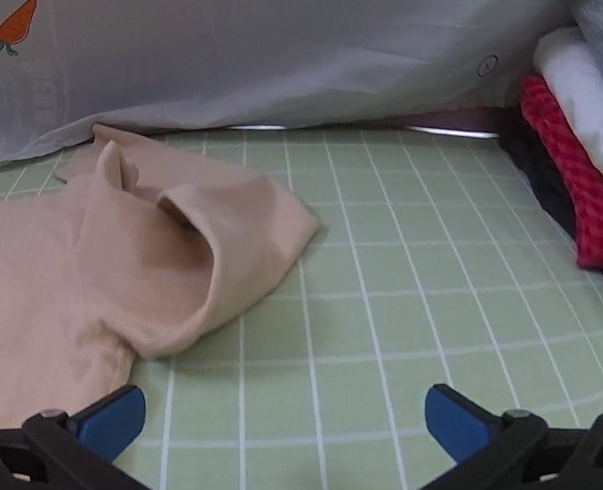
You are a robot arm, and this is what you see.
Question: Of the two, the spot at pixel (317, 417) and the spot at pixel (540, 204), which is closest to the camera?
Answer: The spot at pixel (317, 417).

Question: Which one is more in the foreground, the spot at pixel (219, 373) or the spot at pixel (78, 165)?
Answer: The spot at pixel (219, 373).

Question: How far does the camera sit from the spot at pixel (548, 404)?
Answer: 21.5 centimetres.

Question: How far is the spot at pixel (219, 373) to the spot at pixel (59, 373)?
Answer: 9.6 centimetres.

